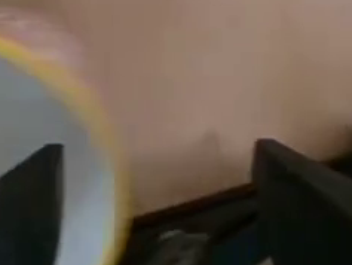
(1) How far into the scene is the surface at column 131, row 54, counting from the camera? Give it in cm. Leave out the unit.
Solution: 21.7
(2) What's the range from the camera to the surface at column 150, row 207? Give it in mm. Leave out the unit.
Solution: 248
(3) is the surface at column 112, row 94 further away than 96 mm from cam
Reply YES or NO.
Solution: YES
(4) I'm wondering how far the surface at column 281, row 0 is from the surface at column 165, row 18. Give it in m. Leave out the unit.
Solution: 0.051
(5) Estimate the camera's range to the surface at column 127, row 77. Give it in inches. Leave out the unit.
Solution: 8.7
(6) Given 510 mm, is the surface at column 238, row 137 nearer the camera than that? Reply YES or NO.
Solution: YES
